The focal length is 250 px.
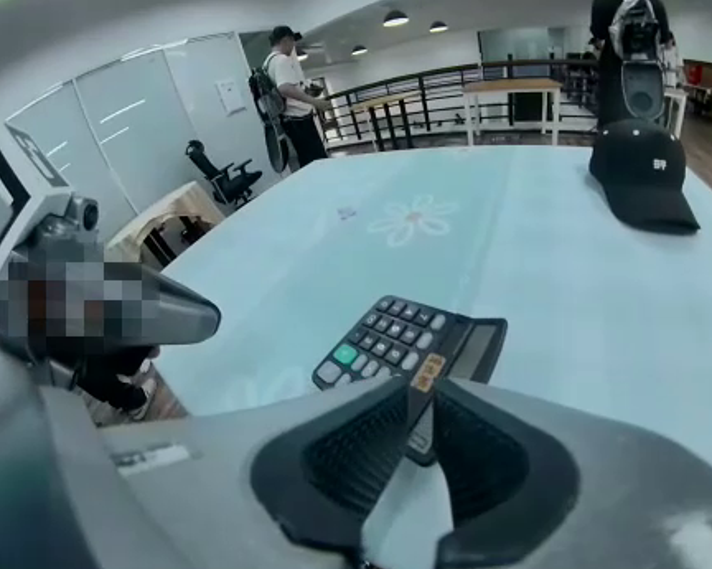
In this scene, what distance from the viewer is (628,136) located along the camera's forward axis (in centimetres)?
19.5

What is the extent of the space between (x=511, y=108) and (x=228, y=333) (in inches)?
163.54

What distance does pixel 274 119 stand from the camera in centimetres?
185.8

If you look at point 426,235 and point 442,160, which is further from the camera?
point 442,160

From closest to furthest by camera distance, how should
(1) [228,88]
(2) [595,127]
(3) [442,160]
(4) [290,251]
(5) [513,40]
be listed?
1. (4) [290,251]
2. (3) [442,160]
3. (2) [595,127]
4. (1) [228,88]
5. (5) [513,40]

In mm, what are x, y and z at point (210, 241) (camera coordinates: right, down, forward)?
(-401, -106, 659)

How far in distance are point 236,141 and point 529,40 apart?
8.310 m

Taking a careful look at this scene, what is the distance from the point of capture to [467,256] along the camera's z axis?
29.3 cm

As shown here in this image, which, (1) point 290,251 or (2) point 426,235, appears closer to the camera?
(2) point 426,235

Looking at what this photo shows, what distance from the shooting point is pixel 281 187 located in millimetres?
809

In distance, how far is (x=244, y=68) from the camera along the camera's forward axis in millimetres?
2763

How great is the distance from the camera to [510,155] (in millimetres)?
458

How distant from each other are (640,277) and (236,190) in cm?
337.5

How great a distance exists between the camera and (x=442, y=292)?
268 millimetres

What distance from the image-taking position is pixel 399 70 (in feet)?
18.791

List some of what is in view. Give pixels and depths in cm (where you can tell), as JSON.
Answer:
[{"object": "black calculator", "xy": [406, 342]}, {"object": "black cap", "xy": [645, 183], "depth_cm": 19.5}]

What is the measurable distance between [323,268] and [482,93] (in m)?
2.556

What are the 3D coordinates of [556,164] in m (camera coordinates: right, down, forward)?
(0.414, -0.253, 0.375)
